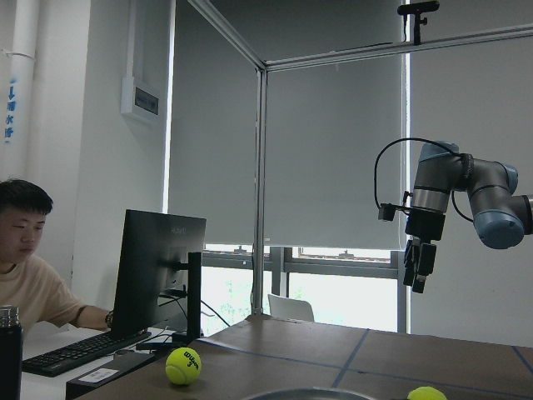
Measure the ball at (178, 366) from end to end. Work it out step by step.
Actual span: about 6.7 cm
Endpoints: (166, 366), (201, 366)
Span in pixels = 201 - 166 = 35 px
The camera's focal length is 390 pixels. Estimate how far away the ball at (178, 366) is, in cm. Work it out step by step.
Distance = focal length * actual span / span in pixels = 390 * 6.7 / 35 = 74.7 cm
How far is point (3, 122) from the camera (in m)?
2.174
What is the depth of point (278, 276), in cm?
280.8
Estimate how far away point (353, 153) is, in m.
2.503
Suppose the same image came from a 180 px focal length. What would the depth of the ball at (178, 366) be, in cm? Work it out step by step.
Distance = focal length * actual span / span in pixels = 180 * 6.7 / 35 = 34.5 cm
